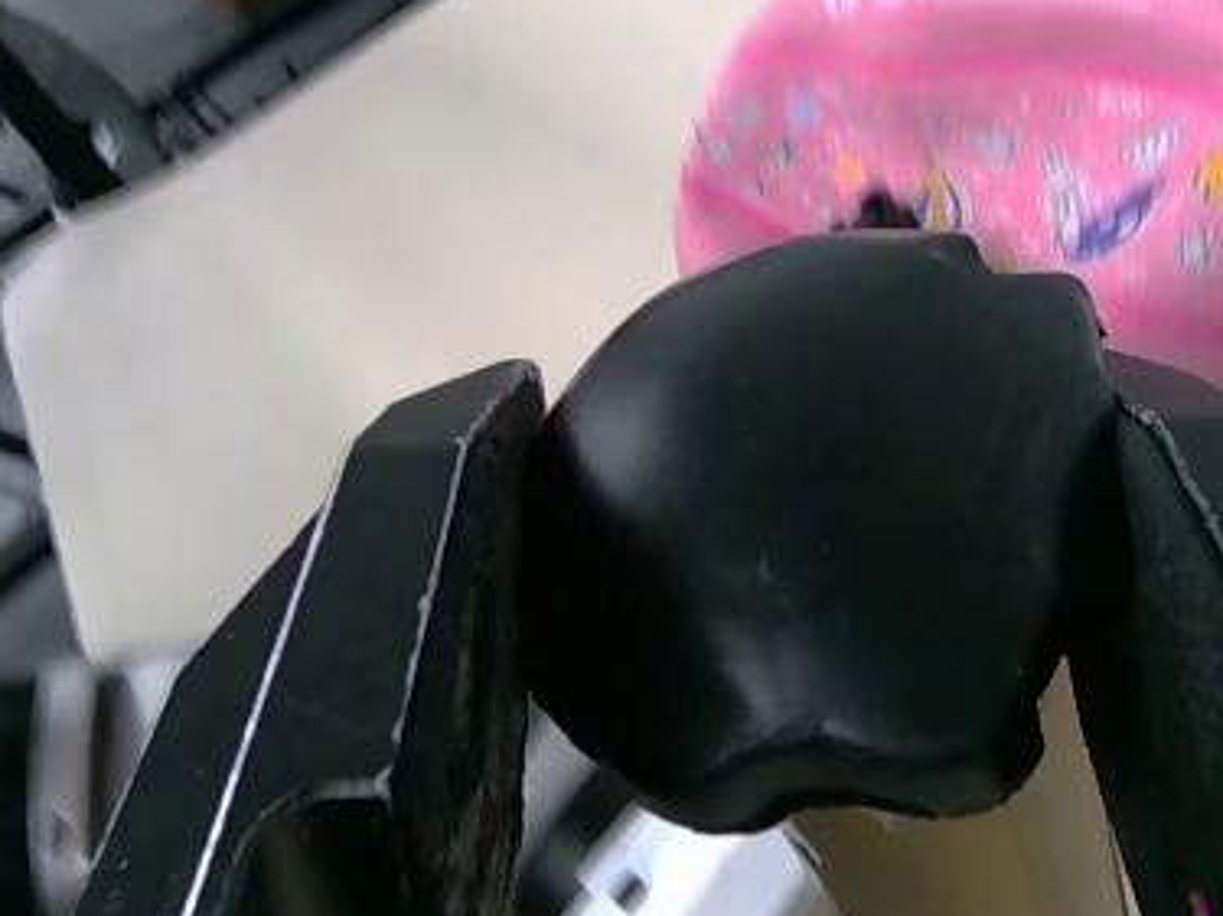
narrower than 82 mm, the black T-handle? Return JSON. -> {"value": true}
Could you estimate how far the black T-handle is from the camera, in mm? No need to be exact. Return JSON. -> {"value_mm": 76}
